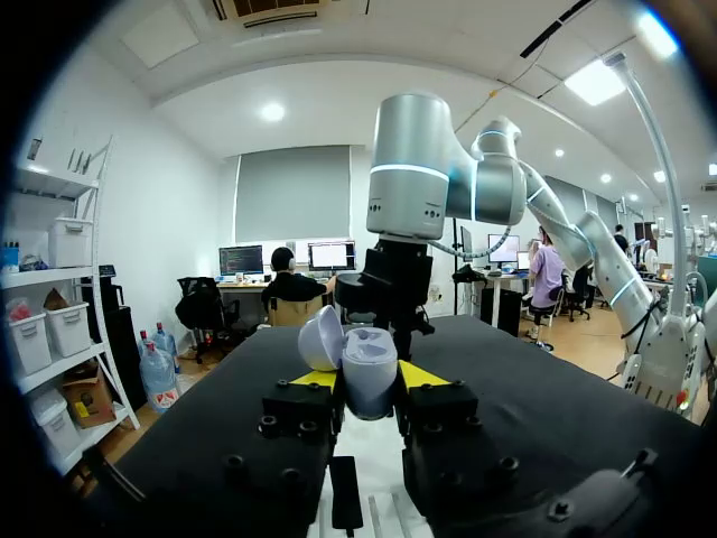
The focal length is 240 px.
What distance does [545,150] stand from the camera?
7.535 ft

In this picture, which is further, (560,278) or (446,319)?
(560,278)

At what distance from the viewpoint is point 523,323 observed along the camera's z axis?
8.623 feet

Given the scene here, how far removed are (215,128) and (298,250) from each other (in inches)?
73.08

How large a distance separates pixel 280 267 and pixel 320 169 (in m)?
1.701

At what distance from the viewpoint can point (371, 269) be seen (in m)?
0.290

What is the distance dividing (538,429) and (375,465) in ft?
0.630

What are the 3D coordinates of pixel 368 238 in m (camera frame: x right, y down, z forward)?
(-0.017, -0.442, 2.943)

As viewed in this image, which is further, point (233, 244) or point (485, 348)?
point (233, 244)

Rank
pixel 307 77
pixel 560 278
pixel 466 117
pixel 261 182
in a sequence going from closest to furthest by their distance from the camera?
1. pixel 307 77
2. pixel 560 278
3. pixel 466 117
4. pixel 261 182

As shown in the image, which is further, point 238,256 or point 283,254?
point 238,256

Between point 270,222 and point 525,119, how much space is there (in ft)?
10.899

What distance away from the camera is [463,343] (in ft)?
1.605

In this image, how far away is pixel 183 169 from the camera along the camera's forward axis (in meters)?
1.820

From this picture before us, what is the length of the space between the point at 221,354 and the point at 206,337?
15.04 inches

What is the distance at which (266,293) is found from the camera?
5.544 ft

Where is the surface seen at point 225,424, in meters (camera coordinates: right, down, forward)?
(-0.185, 0.194, 0.216)

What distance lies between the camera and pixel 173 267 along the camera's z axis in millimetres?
1804

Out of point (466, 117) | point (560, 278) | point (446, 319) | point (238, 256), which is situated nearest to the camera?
point (446, 319)

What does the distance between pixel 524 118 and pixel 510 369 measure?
2.713 meters

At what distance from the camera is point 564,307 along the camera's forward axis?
8.714 feet

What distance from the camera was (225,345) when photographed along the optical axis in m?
2.071

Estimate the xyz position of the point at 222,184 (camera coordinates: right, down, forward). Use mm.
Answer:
(-2066, -1252, 2683)
